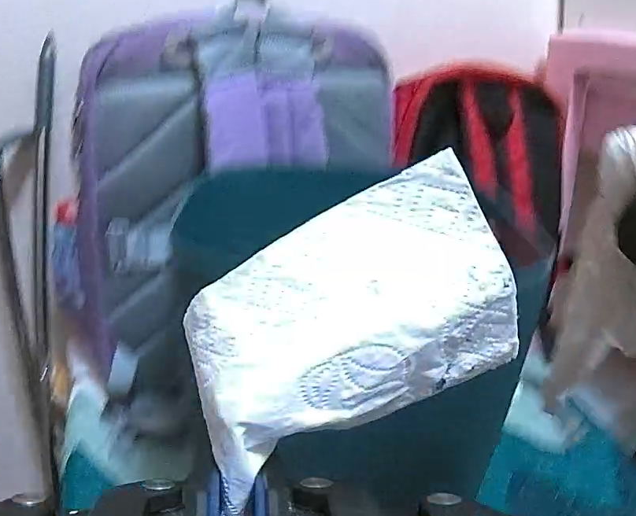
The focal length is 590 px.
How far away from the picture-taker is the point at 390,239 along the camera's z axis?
125 mm

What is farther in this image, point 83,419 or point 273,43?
point 83,419

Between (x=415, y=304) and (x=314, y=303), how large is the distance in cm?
2.1

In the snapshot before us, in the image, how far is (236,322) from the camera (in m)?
0.124

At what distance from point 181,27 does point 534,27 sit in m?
0.570

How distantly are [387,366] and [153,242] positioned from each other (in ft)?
1.499

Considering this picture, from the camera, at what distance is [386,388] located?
121mm

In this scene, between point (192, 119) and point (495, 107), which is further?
point (495, 107)

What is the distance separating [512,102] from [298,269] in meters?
0.721

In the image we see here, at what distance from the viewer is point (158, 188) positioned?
0.521 metres

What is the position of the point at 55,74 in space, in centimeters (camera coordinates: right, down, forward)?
(-30.9, -23.0, 64.1)

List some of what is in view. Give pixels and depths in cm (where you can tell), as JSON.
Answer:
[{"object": "folded white paper towel", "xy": [360, 326], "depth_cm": 11.9}, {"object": "tall dark teal bin", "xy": [352, 444]}, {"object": "broom handle", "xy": [41, 232], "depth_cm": 64.8}]

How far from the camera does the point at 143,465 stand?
0.549 m

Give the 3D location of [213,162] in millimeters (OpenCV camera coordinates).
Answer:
(-86, -81, 488)

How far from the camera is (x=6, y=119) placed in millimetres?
641

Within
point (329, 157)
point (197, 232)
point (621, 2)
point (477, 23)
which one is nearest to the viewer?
point (197, 232)

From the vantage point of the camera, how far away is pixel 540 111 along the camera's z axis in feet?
2.537

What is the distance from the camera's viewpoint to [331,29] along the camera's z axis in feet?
1.736
